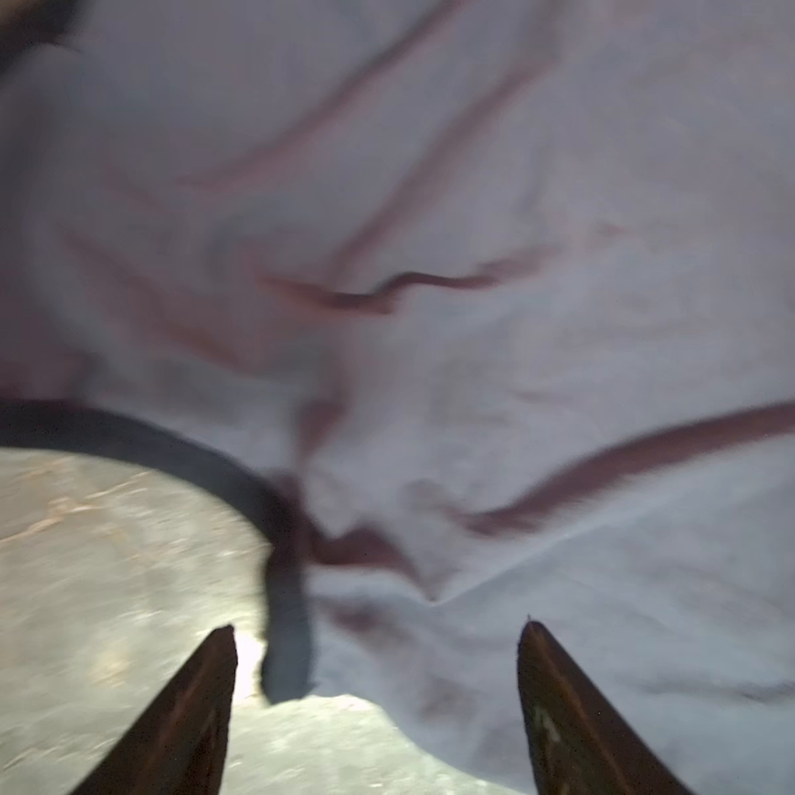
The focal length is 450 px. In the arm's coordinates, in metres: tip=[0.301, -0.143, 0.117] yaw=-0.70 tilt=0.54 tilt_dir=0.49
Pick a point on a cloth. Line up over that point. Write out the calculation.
Cloth: at (547, 293)
Going straight down, the gripper lands at: (325, 521)
Offset right in the image ≈ 0.108 m
Offset up in the image ≈ 0.100 m
Image right, in the arm's axes = (cos(yaw), sin(yaw)) = (cos(-0.70), sin(-0.70)) = (0.765, -0.644)
Image up, in the arm's axes = (-sin(yaw), cos(yaw)) = (0.644, 0.765)
Move = offset right * image right + offset up * image up = 0.108 * (0.765, -0.644) + 0.100 * (0.644, 0.765) = (0.147, 0.007) m
Target = tip + move = (0.301, -0.143) + (0.147, 0.007) = (0.448, -0.136) m
Distance to move = sqrt(0.147^2 + 0.007^2) = 0.147 m
Already lined up (within 0.02 m)? 0.147 >= 0.02, so no
